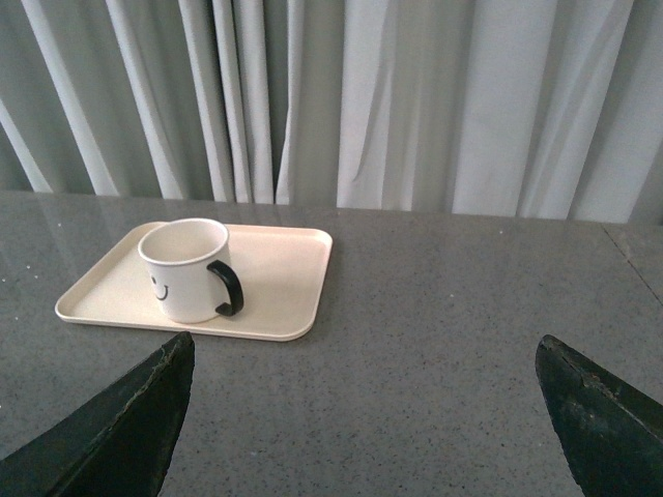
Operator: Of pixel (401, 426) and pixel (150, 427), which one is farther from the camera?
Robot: Looks like pixel (401, 426).
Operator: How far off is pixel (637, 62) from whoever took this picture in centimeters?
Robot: 51.4 centimetres or so.
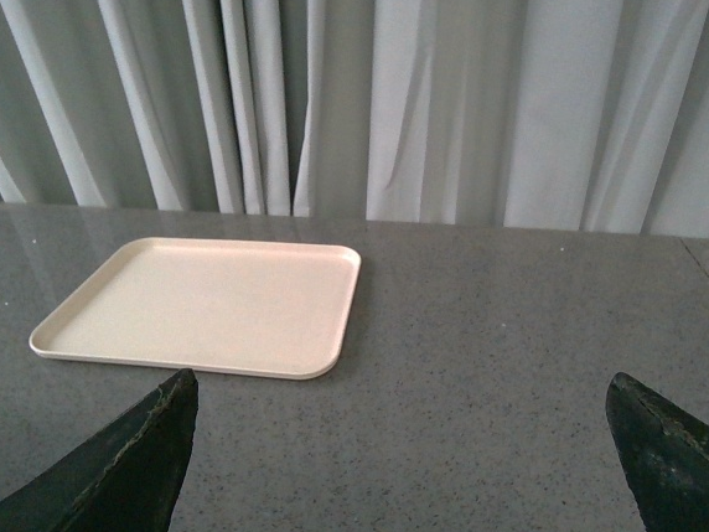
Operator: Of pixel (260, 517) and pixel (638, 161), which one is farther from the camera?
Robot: Looks like pixel (638, 161).
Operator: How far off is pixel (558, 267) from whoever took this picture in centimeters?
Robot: 59.1 centimetres or so.
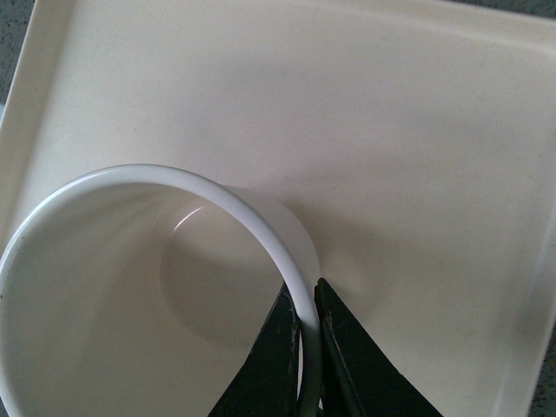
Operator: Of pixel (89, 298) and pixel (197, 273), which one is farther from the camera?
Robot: Looks like pixel (197, 273).
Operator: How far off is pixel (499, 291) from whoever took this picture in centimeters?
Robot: 16.7 centimetres or so.
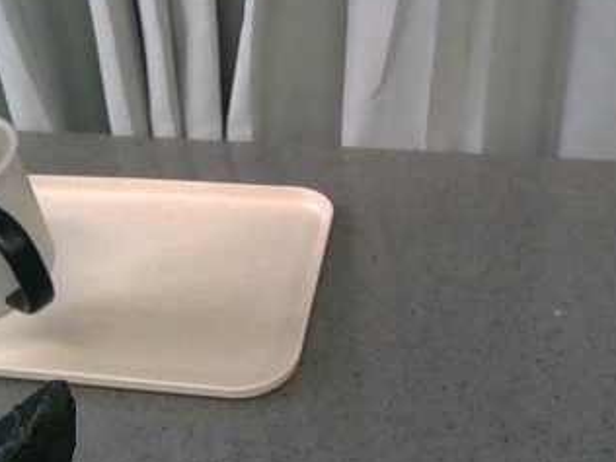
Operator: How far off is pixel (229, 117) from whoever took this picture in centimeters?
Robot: 71.8 centimetres or so.
